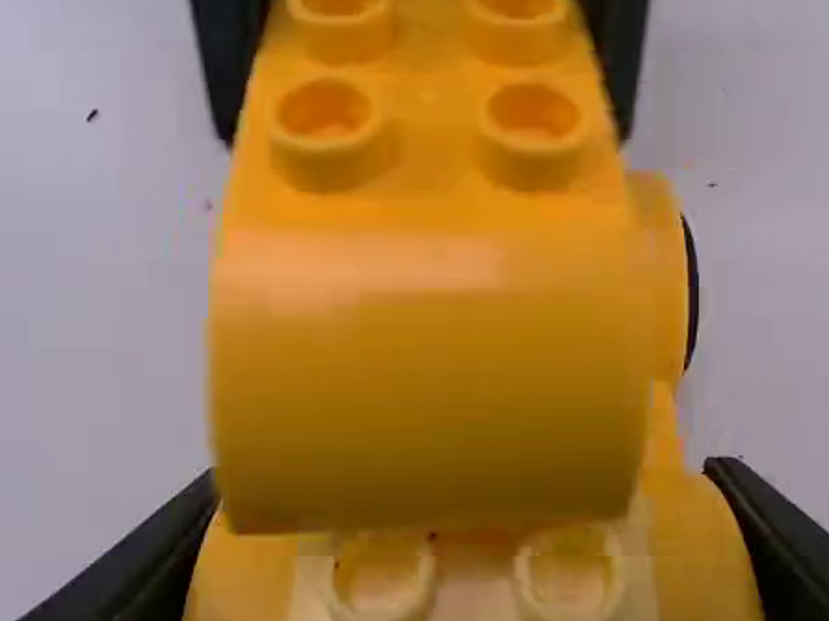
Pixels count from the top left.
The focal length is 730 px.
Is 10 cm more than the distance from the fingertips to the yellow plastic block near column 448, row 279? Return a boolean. true
